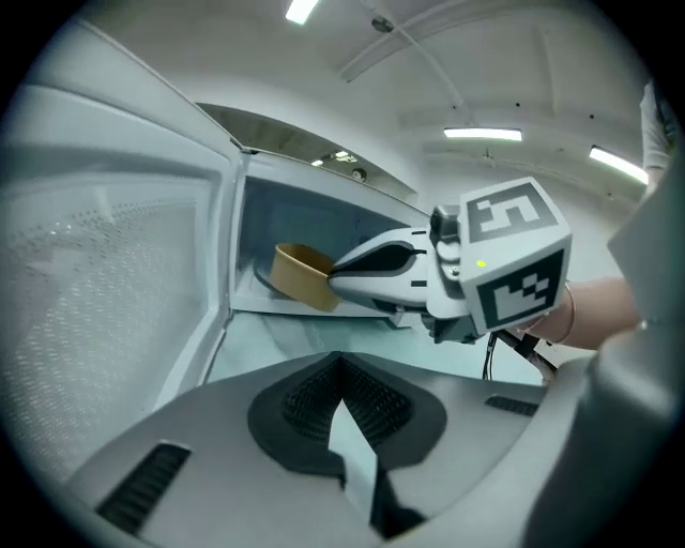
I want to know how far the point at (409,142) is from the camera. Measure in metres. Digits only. 2.91
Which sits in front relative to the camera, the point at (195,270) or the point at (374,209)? point at (195,270)
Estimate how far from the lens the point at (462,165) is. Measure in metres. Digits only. 2.74
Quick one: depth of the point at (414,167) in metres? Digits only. 3.25
